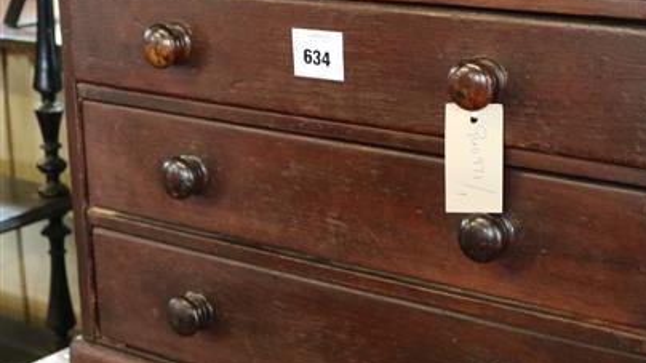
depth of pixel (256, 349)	1.5m
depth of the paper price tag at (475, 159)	1.3m
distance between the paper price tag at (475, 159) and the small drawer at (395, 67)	0.1m
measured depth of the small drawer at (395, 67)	1.3m
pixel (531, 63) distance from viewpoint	1.3m
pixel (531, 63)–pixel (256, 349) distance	0.4m
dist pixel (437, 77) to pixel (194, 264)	0.3m
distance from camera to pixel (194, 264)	1.5m
